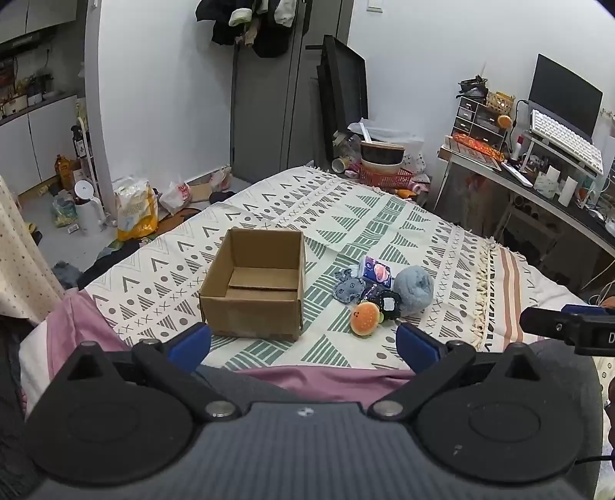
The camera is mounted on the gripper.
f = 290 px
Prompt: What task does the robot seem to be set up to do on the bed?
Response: Packing small soft items away

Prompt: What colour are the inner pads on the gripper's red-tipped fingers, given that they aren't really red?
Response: Blue

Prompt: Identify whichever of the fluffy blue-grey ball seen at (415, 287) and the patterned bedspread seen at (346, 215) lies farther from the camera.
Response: the patterned bedspread

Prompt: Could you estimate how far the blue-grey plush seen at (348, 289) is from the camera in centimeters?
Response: approximately 53.2cm

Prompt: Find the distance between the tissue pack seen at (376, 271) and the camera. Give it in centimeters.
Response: approximately 55.3cm

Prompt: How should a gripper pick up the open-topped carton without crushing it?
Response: Pinch one side wall gently

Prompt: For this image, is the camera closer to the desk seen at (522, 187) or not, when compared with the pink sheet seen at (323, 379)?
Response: no

